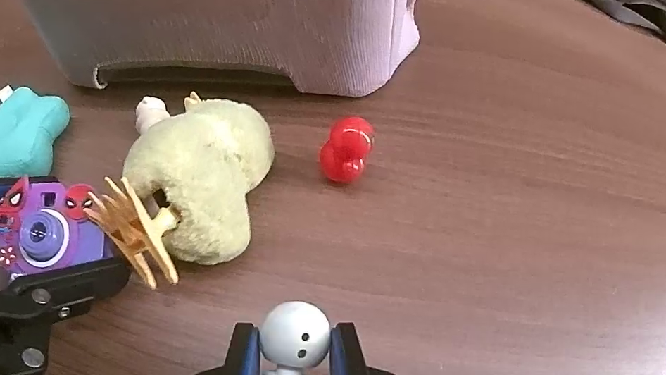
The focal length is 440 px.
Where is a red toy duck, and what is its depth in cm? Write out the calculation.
Position in the image: (346, 156)
Edges: (326, 140), (367, 160)
Span in pixels = √((367 - 326)² + (160 - 140)²) = 46 px
Physical span ≈ 2.0 cm
Depth = focal length × physical span / span in pixels = 440 × 2.0 / 46 = 19.1 cm
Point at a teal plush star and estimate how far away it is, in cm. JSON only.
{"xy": [13, 138], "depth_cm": 20.5}
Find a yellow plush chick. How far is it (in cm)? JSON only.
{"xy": [200, 184], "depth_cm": 15.5}
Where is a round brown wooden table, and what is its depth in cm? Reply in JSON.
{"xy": [552, 254], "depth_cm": 18.2}
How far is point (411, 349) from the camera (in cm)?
16.1
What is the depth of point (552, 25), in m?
0.301
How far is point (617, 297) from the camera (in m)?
0.166
